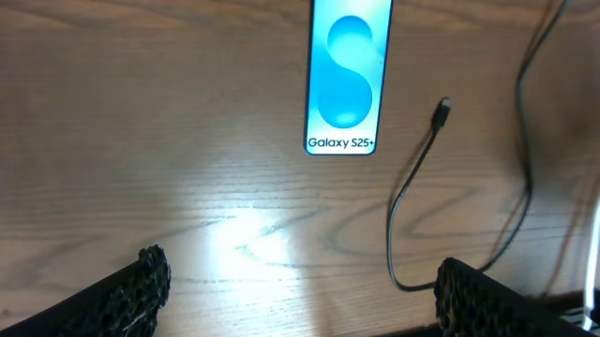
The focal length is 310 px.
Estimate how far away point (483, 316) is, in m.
0.078
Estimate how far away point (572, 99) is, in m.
0.365
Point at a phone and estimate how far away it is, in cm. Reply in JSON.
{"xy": [351, 21], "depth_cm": 27.5}
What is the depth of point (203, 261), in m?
0.322
